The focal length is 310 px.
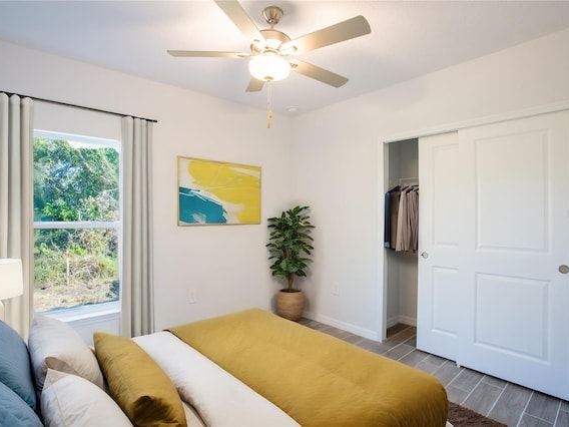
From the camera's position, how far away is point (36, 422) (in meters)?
0.88

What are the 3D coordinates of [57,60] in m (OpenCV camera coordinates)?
(-1.92, -1.29, 2.62)

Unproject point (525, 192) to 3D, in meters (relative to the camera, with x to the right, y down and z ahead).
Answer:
(1.90, -0.16, 2.46)

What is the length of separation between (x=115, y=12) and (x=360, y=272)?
3.20 metres

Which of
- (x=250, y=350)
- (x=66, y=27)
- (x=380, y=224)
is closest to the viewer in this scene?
(x=250, y=350)

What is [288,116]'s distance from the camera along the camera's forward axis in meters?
4.29

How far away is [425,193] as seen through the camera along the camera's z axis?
122 inches

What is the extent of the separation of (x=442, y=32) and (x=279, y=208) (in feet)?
8.56

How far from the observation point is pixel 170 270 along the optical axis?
10.6 feet

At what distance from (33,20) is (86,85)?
25.2 inches

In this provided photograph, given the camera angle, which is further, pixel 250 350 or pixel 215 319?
pixel 215 319

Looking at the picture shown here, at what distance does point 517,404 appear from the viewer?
2.26m

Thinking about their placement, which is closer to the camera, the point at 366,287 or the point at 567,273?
the point at 567,273

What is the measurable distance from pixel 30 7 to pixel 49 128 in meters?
0.90

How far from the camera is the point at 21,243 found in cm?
241

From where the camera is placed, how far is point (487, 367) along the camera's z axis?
2.65m

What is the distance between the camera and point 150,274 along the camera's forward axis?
3.03 metres

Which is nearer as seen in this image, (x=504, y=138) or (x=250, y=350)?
(x=250, y=350)

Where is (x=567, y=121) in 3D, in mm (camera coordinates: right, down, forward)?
(2049, -663, 2264)

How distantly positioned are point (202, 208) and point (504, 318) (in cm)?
301

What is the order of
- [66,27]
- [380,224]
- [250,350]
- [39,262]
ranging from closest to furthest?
[250,350]
[66,27]
[39,262]
[380,224]

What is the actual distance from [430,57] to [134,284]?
10.9 feet

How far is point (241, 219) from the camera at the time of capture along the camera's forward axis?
379 cm
